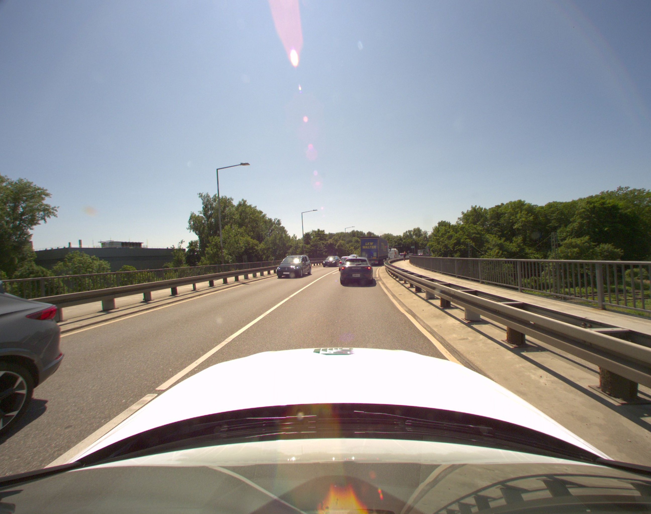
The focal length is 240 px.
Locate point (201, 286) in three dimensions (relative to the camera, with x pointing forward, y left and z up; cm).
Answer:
(1336, 703, -166)

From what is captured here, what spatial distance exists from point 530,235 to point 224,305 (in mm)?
90720

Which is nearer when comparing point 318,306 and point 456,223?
point 318,306

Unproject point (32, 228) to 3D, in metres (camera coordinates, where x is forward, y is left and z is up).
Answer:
(72.36, 88.39, 7.99)

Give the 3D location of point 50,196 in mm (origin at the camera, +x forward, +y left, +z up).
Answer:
(71138, 81543, 17076)

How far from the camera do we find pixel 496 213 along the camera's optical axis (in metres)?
79.8

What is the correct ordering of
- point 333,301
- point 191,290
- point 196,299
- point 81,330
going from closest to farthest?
point 81,330 → point 333,301 → point 196,299 → point 191,290

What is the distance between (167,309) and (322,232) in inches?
2333

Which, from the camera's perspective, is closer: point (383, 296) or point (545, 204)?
point (383, 296)

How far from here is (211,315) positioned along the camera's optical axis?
263 inches

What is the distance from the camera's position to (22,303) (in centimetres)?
243

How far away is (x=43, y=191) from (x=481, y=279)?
360ft

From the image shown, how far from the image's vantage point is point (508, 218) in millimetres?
74769

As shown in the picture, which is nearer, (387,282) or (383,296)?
(383,296)

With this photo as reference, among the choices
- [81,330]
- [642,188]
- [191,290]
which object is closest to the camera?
[81,330]

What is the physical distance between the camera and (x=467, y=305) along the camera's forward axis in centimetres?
443

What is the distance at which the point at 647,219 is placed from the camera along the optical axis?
67.3m

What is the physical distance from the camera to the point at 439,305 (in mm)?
6375

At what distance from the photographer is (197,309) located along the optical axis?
7633 millimetres

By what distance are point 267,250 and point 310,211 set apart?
34054mm

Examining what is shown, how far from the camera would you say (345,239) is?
207ft

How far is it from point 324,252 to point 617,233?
7147 cm

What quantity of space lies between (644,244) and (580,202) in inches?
626
